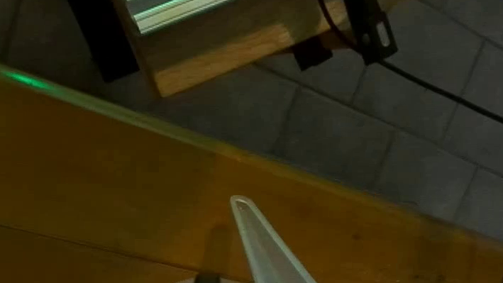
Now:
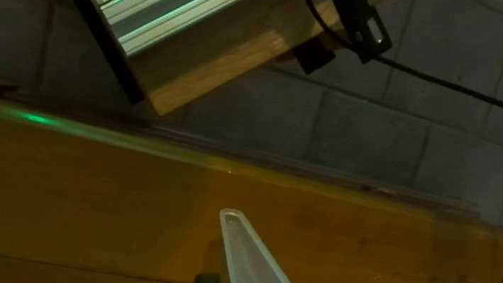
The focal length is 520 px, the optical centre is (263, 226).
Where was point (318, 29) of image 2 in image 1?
[324, 27]
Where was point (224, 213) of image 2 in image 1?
[234, 200]
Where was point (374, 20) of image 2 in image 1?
[383, 24]
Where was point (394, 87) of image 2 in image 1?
[364, 91]
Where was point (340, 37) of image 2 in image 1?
[345, 37]
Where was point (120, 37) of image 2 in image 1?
[136, 14]
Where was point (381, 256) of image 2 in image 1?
[371, 252]
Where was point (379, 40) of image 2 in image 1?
[385, 44]
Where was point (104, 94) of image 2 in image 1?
[75, 70]
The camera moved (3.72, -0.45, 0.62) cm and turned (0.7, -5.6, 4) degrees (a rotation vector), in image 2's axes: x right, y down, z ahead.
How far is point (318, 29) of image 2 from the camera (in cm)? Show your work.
Same point in image 1: (324, 27)
Lens distortion: small
With the camera's turn undone = (324, 27) rotated by (-0.7, 5.6, -4) degrees = (362, 26)
Shift in x = 362 - 318 = 44 px
Pixels from centre = 362 - 263 = 99 px
Depth = (focal length * move right - pixels from centre * move ahead) / shift = (520 * 3.72 - 99 * 0.62) / 44 = (1934.4 - 61.38) / 44 = 1873.02 / 44 = 42.6 cm
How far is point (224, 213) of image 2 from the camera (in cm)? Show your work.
Same point in image 1: (234, 200)
Lens distortion: small
With the camera's turn undone = (234, 200) rotated by (-0.7, 5.6, -4) degrees = (283, 207)
Shift in x = 283 - 224 = 59 px
Pixels from centre = 283 - 263 = 20 px
Depth = (focal length * move right - pixels from centre * move ahead) / shift = (520 * 3.72 - 20 * 0.62) / 59 = (1934.4 - 12.4) / 59 = 1922 / 59 = 32.6 cm
